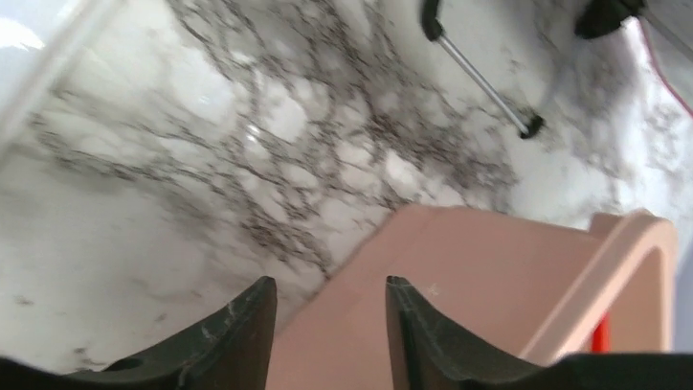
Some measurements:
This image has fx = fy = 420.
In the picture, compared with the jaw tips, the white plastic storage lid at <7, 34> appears higher.
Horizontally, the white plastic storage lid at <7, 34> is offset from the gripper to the left.
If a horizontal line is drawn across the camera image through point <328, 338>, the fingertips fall above it.
